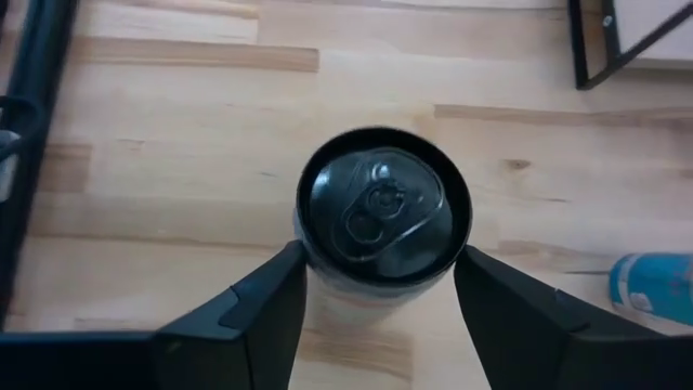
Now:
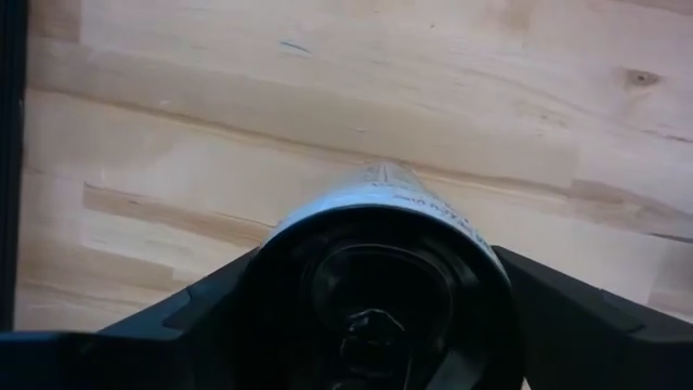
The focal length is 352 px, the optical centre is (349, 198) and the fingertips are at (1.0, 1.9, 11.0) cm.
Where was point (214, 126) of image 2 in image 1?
[207, 245]
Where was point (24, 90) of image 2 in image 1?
[25, 239]
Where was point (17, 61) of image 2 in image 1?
[25, 214]
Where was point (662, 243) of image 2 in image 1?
[577, 278]
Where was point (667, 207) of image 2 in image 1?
[568, 250]
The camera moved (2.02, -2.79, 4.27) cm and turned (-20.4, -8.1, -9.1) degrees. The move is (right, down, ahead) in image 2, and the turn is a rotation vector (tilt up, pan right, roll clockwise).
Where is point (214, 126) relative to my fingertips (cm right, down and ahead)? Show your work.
Match in image 1: (207, 245)
Lens distortion: small
Without the rotation = (207, 245) rotated by (20.4, 8.1, 9.1) degrees = (264, 100)
Disparity in x = 264 − 214 = 50 px
Pixels from centre = 264 − 349 = -85 px
Depth = (focal length × move right − pixels from centre × move ahead) / disparity = (352 × 2.02 − (-85) × 4.27) / 50 = (711.04 − (-362.95)) / 50 = 1073.99 / 50 = 21.5 cm
Right of the camera = (x − centre x) × depth / focal length = (214 − 349) × 21.5 / 352 = -8.2 cm
Down from the camera = (y − centre y) × depth / focal length = (126 − 198) × 21.5 / 352 = -4.4 cm
From the fingertips = (right, down, depth) − fingertips = (-8.2, -4.4, 21.5) − (1.0, 1.9, 11.0) = (-9.2, -6.3, 10.5) cm
If I closed now, would that point be between the fingertips? no
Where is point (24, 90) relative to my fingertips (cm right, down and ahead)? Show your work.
Match in image 1: (25, 239)
Lens distortion: small
Without the rotation = (25, 239) rotated by (20.4, 8.1, 9.1) degrees = (102, 69)
Disparity in x = 102 − 24 = 78 px
Pixels from centre = 102 − 349 = -247 px
Depth = (focal length × move right − pixels from centre × move ahead) / disparity = (352 × 2.02 − (-247) × 4.27) / 78 = (711.04 − (-1054.69)) / 78 = 1765.73 / 78 = 22.6 cm
Right of the camera ≈ -21.2 cm
Down from the camera ≈ -7.1 cm
From the fingertips = (right, down, depth) − fingertips = (-21.2, -7.1, 22.6) − (1.0, 1.9, 11.0) = (-22.2, -9.0, 11.6) cm
If I closed now, would that point be between the fingertips? no
